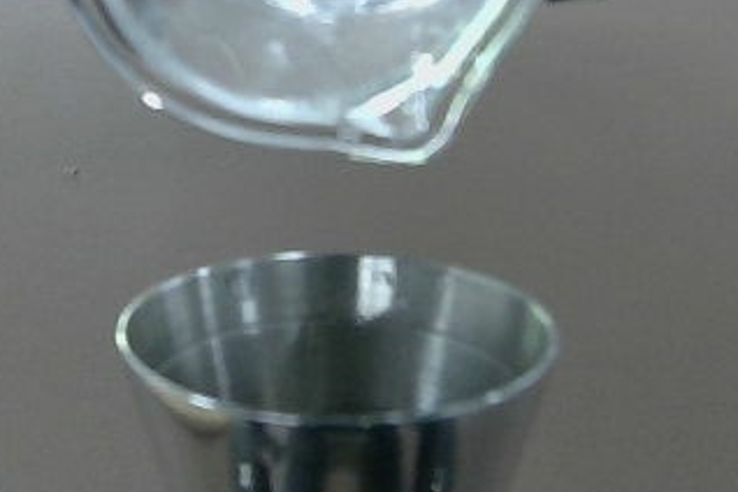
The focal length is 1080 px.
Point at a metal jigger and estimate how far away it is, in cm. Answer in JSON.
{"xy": [379, 360], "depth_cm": 14.6}
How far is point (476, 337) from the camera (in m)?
0.135
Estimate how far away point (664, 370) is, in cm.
33.2
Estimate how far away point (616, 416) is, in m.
0.321
